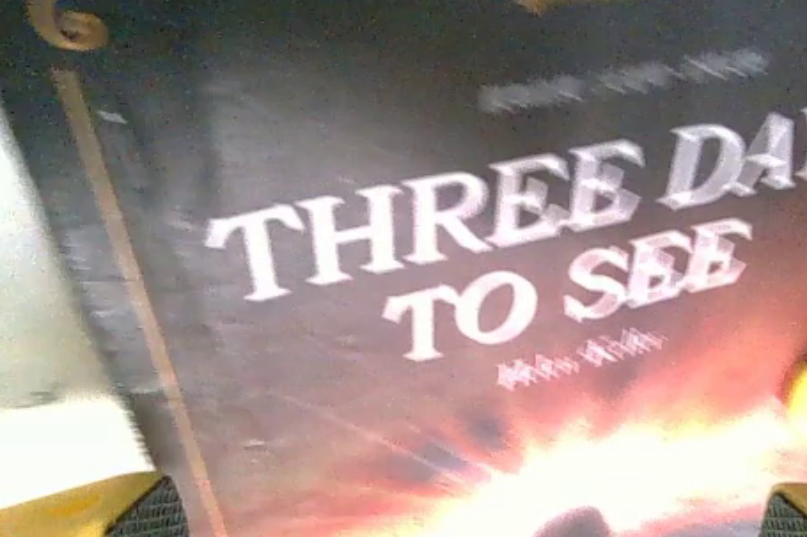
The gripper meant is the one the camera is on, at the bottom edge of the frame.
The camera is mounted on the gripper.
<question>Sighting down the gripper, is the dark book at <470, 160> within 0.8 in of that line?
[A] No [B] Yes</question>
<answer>[A]</answer>
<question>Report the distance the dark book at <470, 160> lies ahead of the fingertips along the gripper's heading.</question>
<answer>22 mm</answer>
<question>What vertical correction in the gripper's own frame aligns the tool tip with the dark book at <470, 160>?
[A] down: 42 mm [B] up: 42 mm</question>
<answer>[B]</answer>
